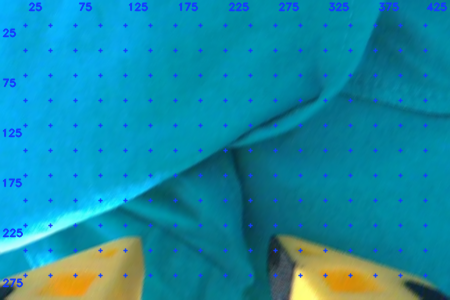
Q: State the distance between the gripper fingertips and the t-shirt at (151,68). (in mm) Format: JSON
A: {"answer_mm": 59}
